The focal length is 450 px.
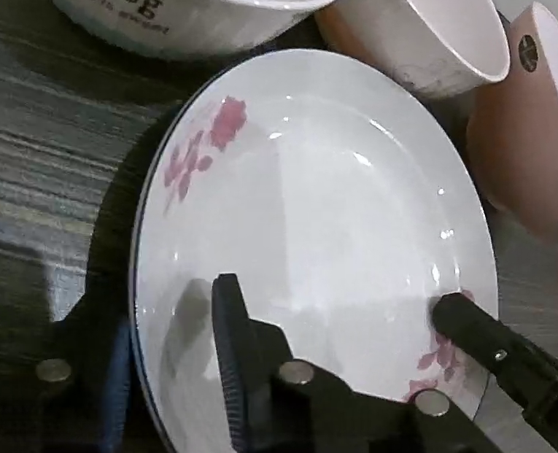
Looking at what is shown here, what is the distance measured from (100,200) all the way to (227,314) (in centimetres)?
5.2

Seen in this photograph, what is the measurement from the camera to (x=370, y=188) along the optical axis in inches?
6.76

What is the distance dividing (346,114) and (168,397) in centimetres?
11.3

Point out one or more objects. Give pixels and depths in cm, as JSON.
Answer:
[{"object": "flowered plate", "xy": [318, 172], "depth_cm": 15.8}]

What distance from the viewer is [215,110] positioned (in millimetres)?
125

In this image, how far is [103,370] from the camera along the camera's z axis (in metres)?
0.079

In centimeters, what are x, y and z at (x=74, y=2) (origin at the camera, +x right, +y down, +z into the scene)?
(-5.0, -5.6, 9.3)

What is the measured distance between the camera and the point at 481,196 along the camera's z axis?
0.825ft

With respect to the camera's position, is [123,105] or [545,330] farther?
[545,330]

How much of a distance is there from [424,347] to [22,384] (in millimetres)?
153

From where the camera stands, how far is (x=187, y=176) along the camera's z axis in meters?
0.123

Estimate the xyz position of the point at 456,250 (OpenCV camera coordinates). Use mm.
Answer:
(78, 12, 184)

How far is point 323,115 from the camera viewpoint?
0.156 meters

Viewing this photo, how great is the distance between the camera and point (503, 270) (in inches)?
9.98

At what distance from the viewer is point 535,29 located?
0.571 feet

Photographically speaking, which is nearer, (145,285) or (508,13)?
(145,285)

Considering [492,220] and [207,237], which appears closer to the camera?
[207,237]

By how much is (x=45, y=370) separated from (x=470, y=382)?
0.160 metres
